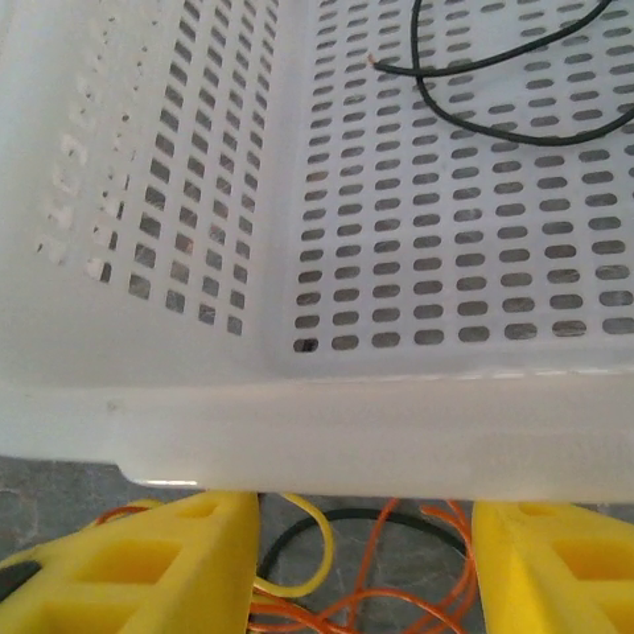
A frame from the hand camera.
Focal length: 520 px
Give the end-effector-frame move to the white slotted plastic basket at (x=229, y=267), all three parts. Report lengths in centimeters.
left: 5.1 cm, up: 0.3 cm, forward: 11.3 cm

